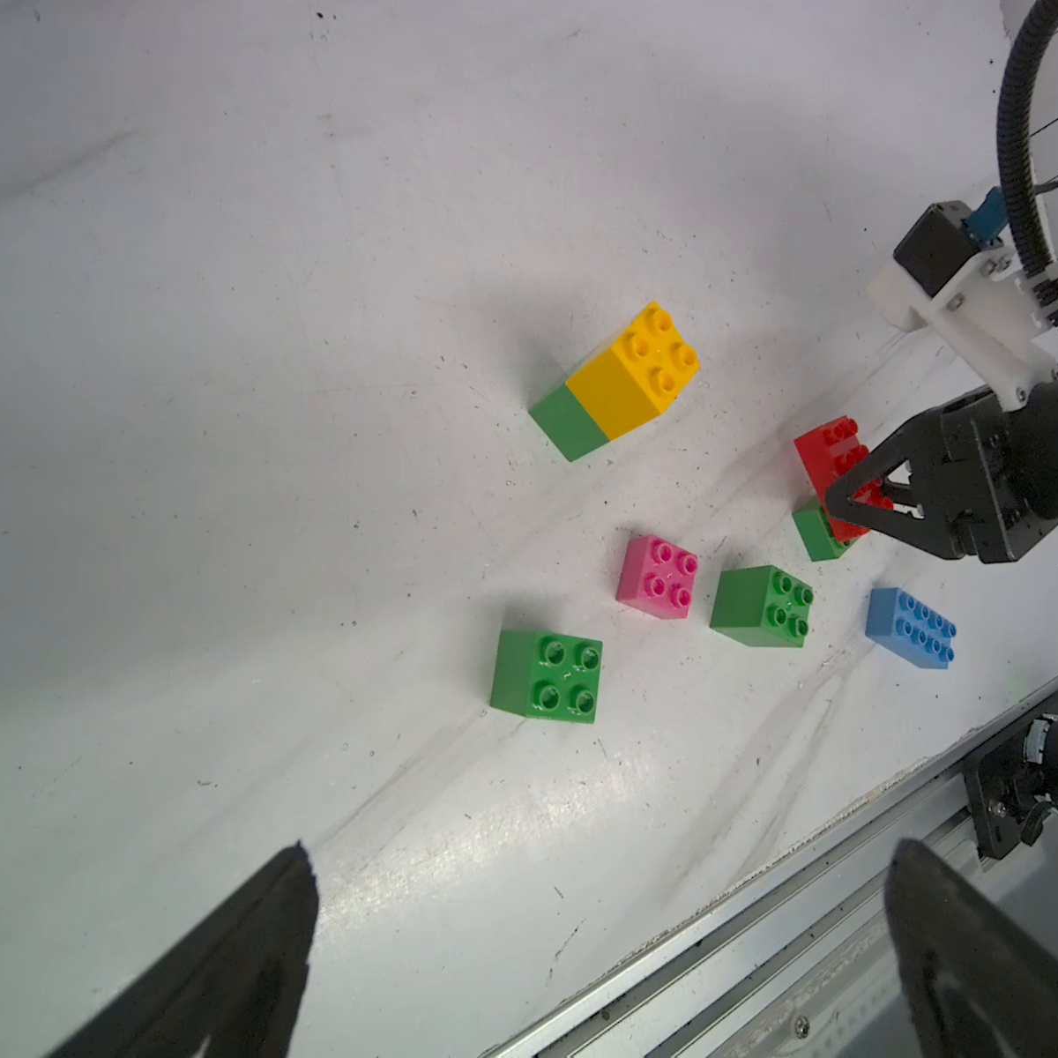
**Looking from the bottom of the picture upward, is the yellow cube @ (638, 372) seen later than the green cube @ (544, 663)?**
yes

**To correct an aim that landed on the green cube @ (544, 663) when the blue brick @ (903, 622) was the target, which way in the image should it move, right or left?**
right

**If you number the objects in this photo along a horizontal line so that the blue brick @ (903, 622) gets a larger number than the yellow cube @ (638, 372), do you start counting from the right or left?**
left

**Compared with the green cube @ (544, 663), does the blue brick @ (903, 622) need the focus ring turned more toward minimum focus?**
no

